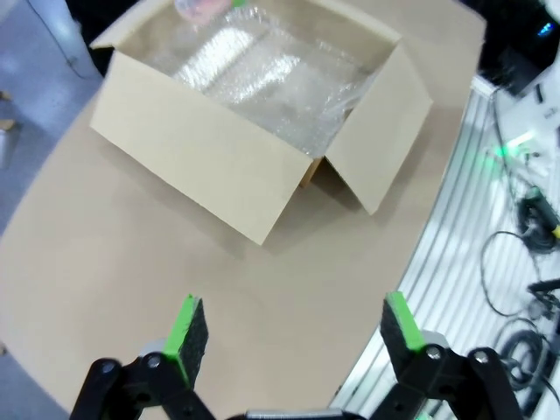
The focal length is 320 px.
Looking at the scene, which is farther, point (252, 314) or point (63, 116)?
point (63, 116)

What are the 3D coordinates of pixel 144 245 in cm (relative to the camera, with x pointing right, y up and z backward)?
(-19.2, -4.4, -42.3)

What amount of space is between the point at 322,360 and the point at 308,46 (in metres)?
0.52

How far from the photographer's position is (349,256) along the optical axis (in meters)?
0.44

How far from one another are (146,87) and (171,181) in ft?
0.46

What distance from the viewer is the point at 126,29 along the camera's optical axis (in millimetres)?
408

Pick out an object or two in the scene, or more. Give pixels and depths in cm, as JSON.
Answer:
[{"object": "tabletop", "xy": [132, 290], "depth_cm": 40.7}]

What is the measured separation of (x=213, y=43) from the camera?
1.612ft

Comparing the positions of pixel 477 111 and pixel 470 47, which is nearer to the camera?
pixel 470 47

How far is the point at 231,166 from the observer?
38.7cm

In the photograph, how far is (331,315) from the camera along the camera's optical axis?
16.49 inches

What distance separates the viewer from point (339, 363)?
0.40 meters

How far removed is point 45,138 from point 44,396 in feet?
4.58

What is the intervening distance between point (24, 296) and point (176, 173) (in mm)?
334

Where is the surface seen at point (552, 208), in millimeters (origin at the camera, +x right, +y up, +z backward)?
(707, 16, -604)

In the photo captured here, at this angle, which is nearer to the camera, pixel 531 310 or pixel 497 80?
pixel 531 310

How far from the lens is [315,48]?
51.6 cm

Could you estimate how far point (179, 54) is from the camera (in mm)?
482
